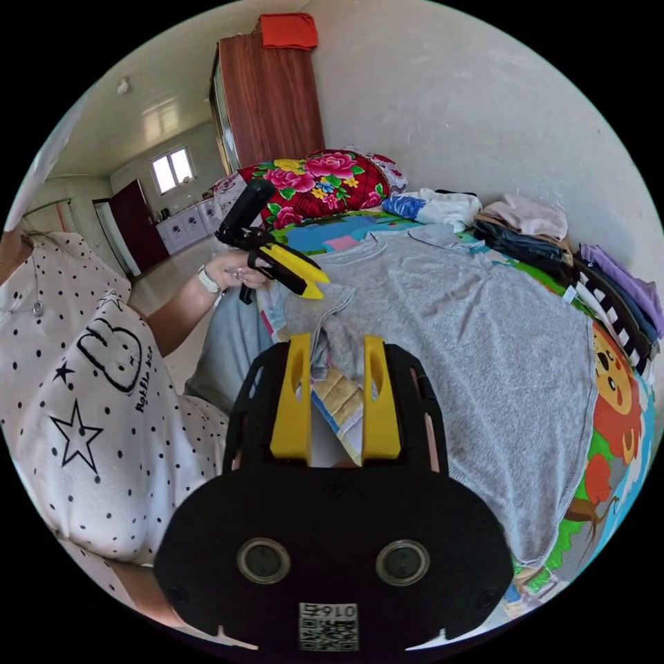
Query: For this image, determine the depth of pixel [189, 187].
(A) 510.4 cm (B) 289.3 cm
Result: B
Query: In terms of distance to the camera, which is greater: pixel [400, 353] or pixel [465, 229]?
(A) pixel [400, 353] (B) pixel [465, 229]
Result: B
Query: how far away is pixel [400, 353] from pixel [449, 205]
(A) 84.5 cm (B) 162.7 cm
Result: A
Query: What depth would a depth sensor at the camera report for pixel [230, 301]?
(A) 46.1 cm (B) 26.1 cm (C) 14.7 cm
Result: A
